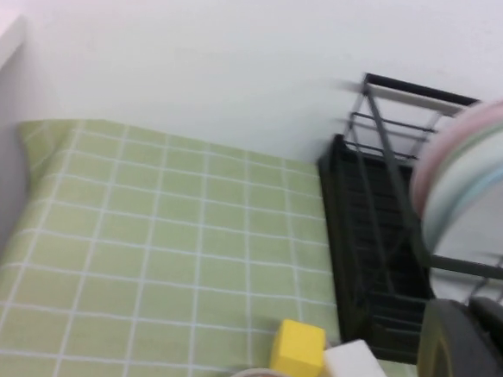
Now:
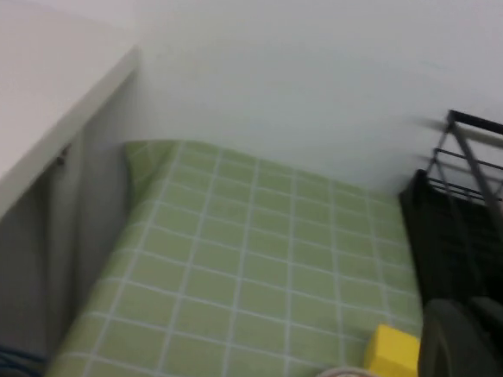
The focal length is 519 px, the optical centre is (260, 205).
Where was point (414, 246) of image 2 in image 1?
[330, 219]
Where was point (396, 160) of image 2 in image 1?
[311, 126]
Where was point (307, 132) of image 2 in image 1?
[215, 103]
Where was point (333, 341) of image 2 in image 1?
[241, 339]
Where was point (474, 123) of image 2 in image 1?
[388, 85]
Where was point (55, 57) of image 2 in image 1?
out of view
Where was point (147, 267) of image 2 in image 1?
[37, 281]
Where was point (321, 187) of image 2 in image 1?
[235, 161]
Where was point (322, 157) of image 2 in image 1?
[234, 128]
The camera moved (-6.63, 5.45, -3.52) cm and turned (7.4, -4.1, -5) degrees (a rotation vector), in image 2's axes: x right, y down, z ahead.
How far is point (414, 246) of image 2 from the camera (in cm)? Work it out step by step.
In image 1: (330, 219)
Lens distortion: small
With the camera's turn undone = (330, 219) rotated by (-7.4, 4.1, 5) degrees = (365, 295)
Shift in x = 365 − 414 = -49 px
Pixels from centre = 365 − 260 = 105 px
Depth = (focal length × move right − pixels from centre × move ahead) / shift = (519 × (-6.63) − 105 × (-3.52)) / (-49) = (-3440.97 − (-369.6)) / (-49) = -3071.37 / (-49) = 62.7 cm
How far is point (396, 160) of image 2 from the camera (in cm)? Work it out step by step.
In image 1: (311, 126)
Lens distortion: small
With the camera's turn undone = (311, 126) rotated by (-7.4, 4.1, 5) degrees = (352, 199)
Shift in x = 352 − 396 = -44 px
Pixels from centre = 352 − 260 = 92 px
Depth = (focal length × move right − pixels from centre × move ahead) / shift = (519 × (-6.63) − 92 × (-3.52)) / (-44) = (-3440.97 − (-323.84)) / (-44) = -3117.13 / (-44) = 70.8 cm
